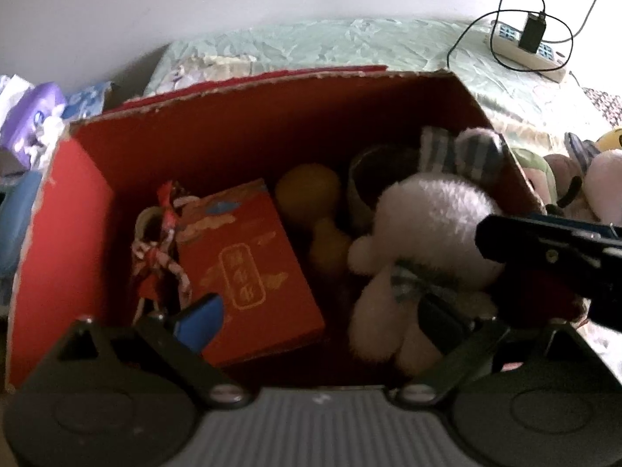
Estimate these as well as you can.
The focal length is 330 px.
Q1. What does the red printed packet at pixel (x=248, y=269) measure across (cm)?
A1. Roughly 7.5 centimetres.

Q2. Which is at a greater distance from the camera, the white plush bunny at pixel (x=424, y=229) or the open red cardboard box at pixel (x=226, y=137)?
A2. The open red cardboard box sits farther back.

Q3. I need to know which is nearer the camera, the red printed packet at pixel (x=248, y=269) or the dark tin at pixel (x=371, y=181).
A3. The closer one is the red printed packet.

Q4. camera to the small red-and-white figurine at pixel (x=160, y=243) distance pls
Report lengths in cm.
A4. Estimated at 20.7 centimetres.

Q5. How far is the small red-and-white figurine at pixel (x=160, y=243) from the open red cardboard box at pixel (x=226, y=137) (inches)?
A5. That's roughly 3.5 inches.

